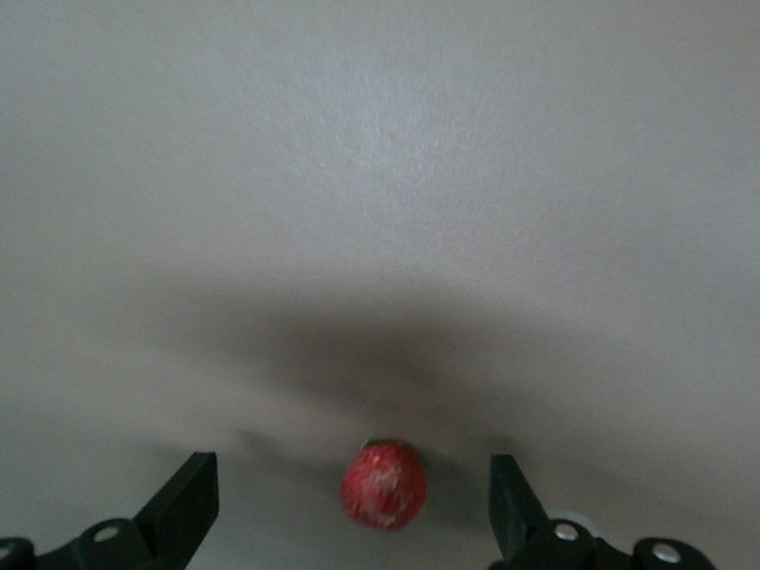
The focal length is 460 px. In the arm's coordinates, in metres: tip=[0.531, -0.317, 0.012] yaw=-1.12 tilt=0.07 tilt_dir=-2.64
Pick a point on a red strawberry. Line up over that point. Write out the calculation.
Red strawberry: at (384, 487)
Going straight down, the gripper lands at: (355, 459)
Offset right in the picture: about 0.010 m
Offset up in the picture: about -0.007 m
Picture right, in the arm's axes = (cos(yaw), sin(yaw)) = (cos(-1.12), sin(-1.12)) = (0.436, -0.900)
Picture up, in the arm's axes = (-sin(yaw), cos(yaw)) = (0.900, 0.436)
Move = offset right * picture right + offset up * picture up = 0.010 * (0.436, -0.900) + (-0.007) * (0.900, 0.436) = (-0.002, -0.012) m
Target = tip + move = (0.531, -0.317) + (-0.002, -0.012) = (0.529, -0.329) m
Distance to move = sqrt((-0.002)^2 + (-0.012)^2) = 0.012 m
Lined up already (within 0.02 m)? 0.012 < 0.02, so yes
